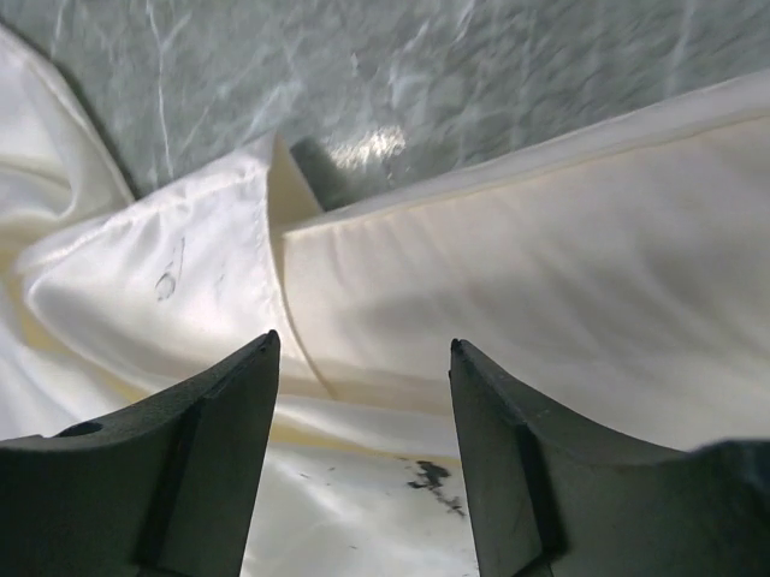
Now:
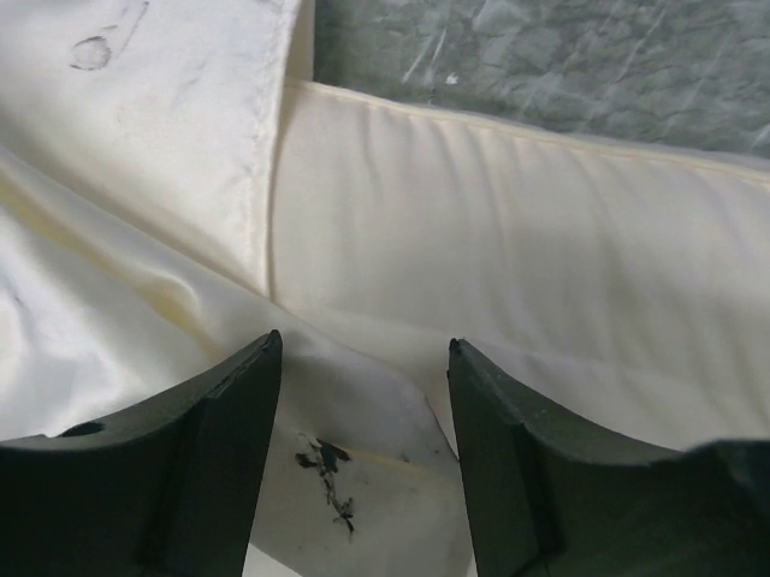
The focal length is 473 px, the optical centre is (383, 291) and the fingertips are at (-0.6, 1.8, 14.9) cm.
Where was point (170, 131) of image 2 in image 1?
[222, 314]
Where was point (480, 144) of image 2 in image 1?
[420, 221]
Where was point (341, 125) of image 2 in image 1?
[316, 260]
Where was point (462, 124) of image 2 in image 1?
[403, 210]
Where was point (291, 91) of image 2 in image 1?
[279, 252]
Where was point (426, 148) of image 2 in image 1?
[381, 245]
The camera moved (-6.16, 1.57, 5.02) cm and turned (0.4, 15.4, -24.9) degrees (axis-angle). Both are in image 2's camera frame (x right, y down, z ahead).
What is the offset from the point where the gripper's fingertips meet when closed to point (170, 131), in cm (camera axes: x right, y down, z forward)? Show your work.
Match in image 1: (222, 314)
Lens distortion: small
Without the rotation = (222, 314) rotated by (-0.4, -15.4, 24.9) degrees = (72, 211)
Disparity in x = 72 - 170 = -98 px
Pixels from centre = 72 - 383 = -311 px
Depth = (focal length · move right - pixels from centre · move ahead) / disparity = (473 · (-6.16) - (-311) · 5.02) / (-98) = (-2913.68 - (-1561.22)) / (-98) = -1352.46 / (-98) = 13.8 cm
Right of the camera = (x - centre x) · depth / focal length = (170 - 383) · 13.8 / 473 = -6.2 cm
Down from the camera = (y - centre y) · depth / focal length = (131 - 291) · 13.8 / 473 = -4.7 cm
From the fingertips = (right, down, depth) - fingertips = (-6.2, -4.7, 13.8) - (-0.6, 1.8, 14.9) = (-5.6, -6.5, -1.1) cm
Is that point where the fingertips would close? no
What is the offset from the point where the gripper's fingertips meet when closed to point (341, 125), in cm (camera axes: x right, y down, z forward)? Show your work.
Match in image 1: (316, 260)
Lens distortion: small
Without the rotation = (316, 260) rotated by (-0.4, -15.4, 24.9) degrees = (203, 205)
Disparity in x = 203 - 341 = -138 px
Pixels from centre = 203 - 383 = -180 px
Depth = (focal length · move right - pixels from centre · move ahead) / disparity = (473 · (-6.16) - (-180) · 5.02) / (-138) = (-2913.68 - (-903.6)) / (-138) = -2010.08 / (-138) = 14.6 cm
Right of the camera = (x - centre x) · depth / focal length = (341 - 383) · 14.6 / 473 = -1.3 cm
Down from the camera = (y - centre y) · depth / focal length = (125 - 291) · 14.6 / 473 = -5.1 cm
From the fingertips = (right, down, depth) - fingertips = (-1.3, -5.1, 14.6) - (-0.6, 1.8, 14.9) = (-0.7, -6.9, -0.3) cm
Is that point where the fingertips would close? no
